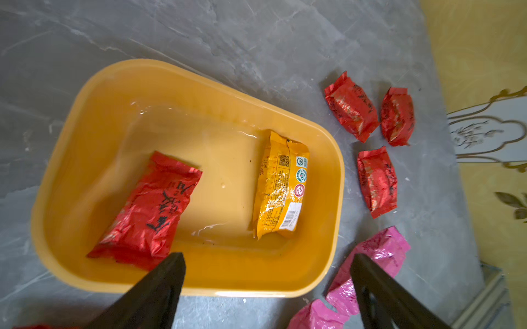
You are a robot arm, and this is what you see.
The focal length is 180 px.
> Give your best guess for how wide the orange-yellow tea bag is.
Approximately 55 millimeters.
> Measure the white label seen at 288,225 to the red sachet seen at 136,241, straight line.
Approximately 154 millimeters.
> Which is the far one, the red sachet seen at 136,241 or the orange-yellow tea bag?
The orange-yellow tea bag.
